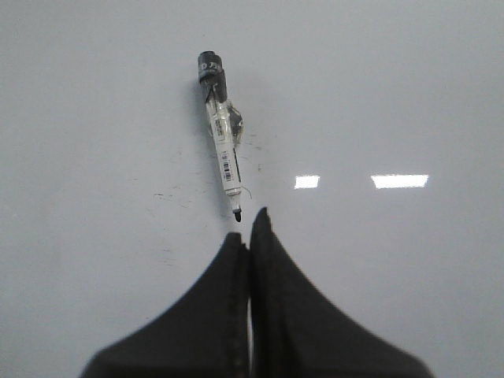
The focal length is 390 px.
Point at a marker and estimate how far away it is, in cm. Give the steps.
Pixel: (226, 122)
Opposite edges: (209, 51), (240, 189)
Size in the image = √((240 − 209)² + (189 − 51)²) = 141 px
Real size ≈ 11.3 cm
Distance = focal length × real size / size in the image = 390 × 11.3 / 141 = 31.3 cm
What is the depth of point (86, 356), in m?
0.313
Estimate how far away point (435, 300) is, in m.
0.305
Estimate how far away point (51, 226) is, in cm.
32.5
